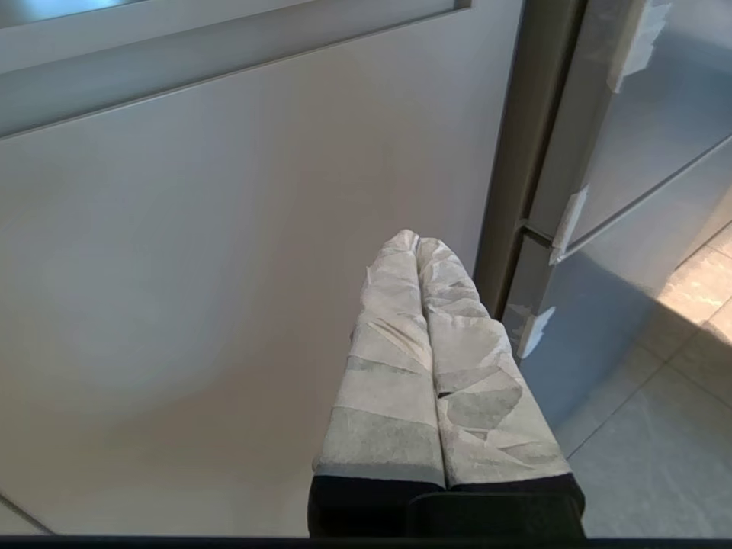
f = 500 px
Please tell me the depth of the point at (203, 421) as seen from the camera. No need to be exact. 47 centimeters
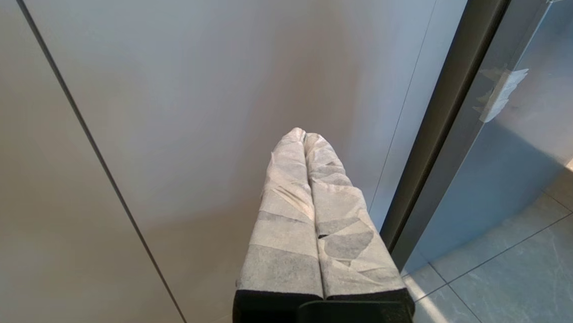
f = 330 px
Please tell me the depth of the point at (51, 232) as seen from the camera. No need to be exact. 38 centimeters
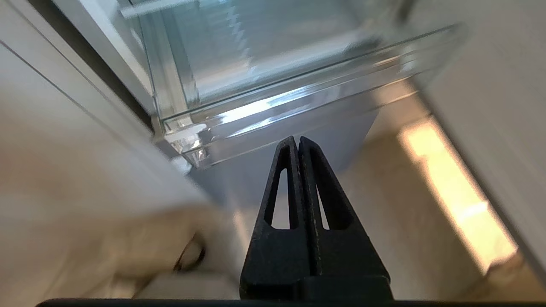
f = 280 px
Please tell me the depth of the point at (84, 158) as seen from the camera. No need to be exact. 66 centimeters
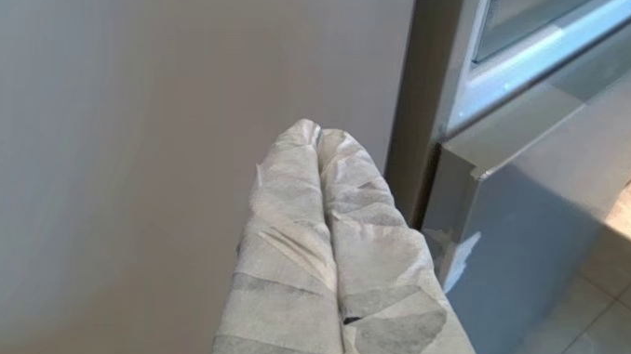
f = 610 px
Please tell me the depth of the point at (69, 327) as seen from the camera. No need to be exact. 43 centimeters
